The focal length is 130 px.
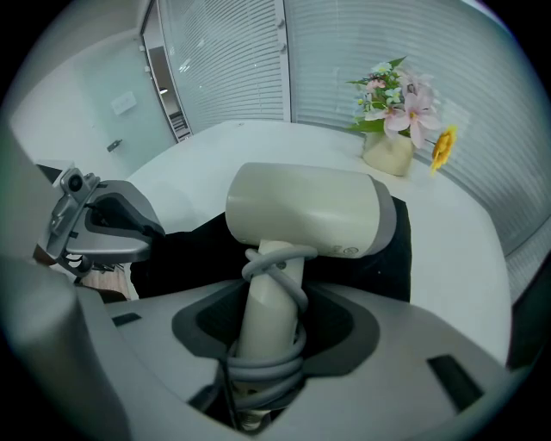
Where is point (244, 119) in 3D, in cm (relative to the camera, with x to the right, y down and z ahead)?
(-16.1, -49.1, 55.0)

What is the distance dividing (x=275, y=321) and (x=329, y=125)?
1.693 feet

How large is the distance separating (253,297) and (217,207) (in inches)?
5.64

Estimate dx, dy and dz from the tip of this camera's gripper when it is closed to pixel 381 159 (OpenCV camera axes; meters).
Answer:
(0.199, -0.159, 0.083)

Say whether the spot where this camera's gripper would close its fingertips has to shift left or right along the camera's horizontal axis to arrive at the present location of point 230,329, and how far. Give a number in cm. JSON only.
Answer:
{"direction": "left", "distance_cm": 2.4}

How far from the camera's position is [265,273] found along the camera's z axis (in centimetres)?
7.6

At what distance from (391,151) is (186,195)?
371mm

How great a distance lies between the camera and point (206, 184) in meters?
0.217

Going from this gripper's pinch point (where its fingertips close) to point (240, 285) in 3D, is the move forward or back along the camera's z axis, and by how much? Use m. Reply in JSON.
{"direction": "back", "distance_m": 0.027}

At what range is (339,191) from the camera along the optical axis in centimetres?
7.6

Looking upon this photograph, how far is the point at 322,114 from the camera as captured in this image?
360mm

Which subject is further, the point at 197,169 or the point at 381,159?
the point at 197,169

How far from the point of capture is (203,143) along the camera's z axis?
0.382m

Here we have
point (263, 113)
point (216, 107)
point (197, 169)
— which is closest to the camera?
point (197, 169)

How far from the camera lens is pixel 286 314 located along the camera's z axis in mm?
67

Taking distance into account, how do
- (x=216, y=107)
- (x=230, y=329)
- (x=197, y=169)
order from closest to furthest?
1. (x=230, y=329)
2. (x=197, y=169)
3. (x=216, y=107)

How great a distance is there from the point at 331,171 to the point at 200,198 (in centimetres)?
19.8

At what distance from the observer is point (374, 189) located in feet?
0.257

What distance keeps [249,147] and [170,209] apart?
0.747 ft

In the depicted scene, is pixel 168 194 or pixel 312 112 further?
pixel 312 112

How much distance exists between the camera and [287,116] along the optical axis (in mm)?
426

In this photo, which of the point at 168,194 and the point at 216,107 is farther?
the point at 216,107

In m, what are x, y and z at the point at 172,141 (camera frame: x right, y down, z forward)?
(-1.470, -1.065, 1.379)

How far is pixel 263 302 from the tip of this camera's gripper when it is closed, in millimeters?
38

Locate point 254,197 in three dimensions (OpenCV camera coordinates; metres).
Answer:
(-0.014, -0.013, 0.081)

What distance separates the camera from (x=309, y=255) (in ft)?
0.256
